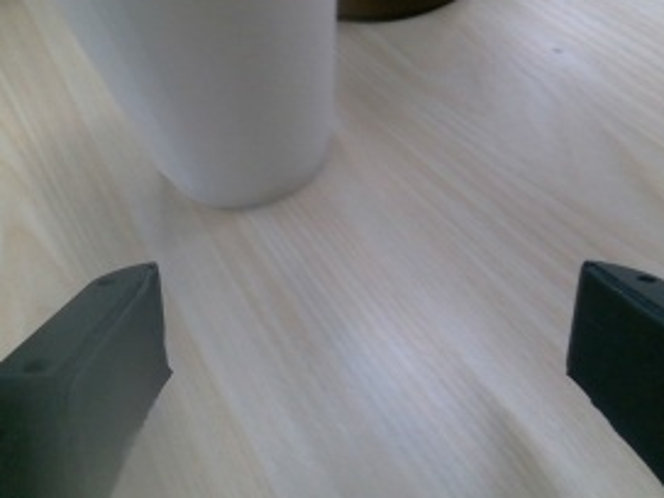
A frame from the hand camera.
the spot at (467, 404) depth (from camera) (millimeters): 134
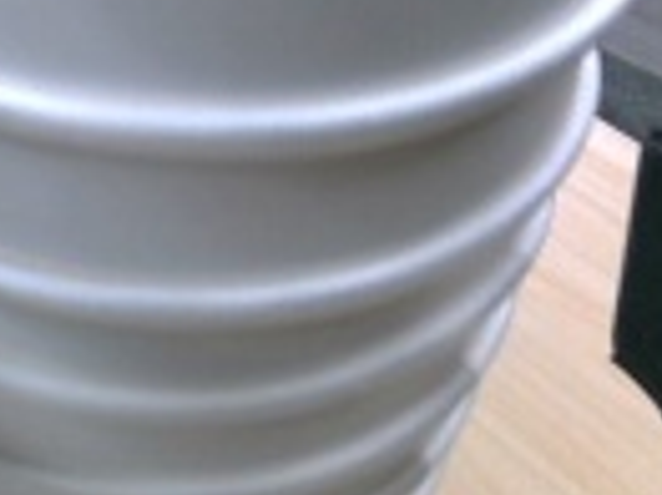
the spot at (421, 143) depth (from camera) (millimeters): 70
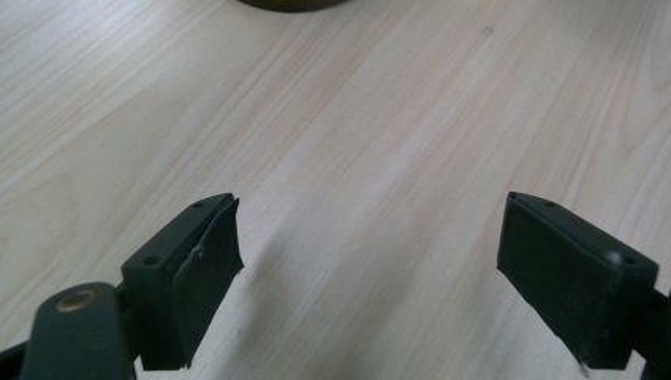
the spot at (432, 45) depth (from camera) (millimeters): 165
